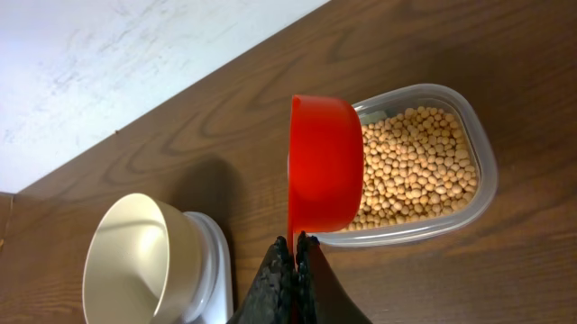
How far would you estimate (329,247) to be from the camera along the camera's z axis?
31.3 cm

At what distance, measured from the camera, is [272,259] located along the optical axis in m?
0.086

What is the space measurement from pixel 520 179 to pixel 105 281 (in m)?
0.471

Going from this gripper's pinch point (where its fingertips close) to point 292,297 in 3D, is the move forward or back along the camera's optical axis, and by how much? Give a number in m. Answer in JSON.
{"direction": "back", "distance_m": 0.025}

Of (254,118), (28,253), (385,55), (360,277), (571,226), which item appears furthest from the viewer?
(28,253)

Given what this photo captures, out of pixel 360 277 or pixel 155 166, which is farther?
pixel 155 166

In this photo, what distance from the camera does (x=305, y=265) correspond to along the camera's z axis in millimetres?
77

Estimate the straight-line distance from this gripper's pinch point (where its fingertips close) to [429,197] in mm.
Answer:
177

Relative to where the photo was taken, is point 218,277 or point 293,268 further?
point 218,277

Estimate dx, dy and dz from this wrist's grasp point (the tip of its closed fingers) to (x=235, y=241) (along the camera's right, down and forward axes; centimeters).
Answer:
(-6.5, 7.1, 28.7)

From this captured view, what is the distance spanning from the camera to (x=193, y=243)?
1.105 ft

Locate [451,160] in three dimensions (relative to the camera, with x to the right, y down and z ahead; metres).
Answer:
(0.127, 0.000, 0.223)

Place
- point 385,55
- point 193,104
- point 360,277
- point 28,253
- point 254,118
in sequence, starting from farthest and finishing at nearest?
point 28,253 > point 193,104 > point 254,118 > point 385,55 > point 360,277

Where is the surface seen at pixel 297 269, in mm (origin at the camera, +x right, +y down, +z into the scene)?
(3, 30, 80)

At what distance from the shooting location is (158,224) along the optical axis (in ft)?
1.318

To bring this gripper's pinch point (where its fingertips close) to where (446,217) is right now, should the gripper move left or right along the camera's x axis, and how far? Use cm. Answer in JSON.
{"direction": "right", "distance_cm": 11.4}

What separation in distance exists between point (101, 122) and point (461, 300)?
66.3cm

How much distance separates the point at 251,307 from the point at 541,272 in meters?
0.260

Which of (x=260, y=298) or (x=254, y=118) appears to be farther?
(x=254, y=118)

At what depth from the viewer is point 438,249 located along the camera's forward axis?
0.259 meters

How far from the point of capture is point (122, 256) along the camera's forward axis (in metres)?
0.397

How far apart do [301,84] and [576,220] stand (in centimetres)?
30.2

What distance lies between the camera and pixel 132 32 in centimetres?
41.1

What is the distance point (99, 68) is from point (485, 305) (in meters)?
0.577

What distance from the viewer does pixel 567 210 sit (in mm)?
221

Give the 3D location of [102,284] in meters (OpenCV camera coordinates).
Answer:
(-0.235, 0.160, 0.372)

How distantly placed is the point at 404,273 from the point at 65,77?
566mm
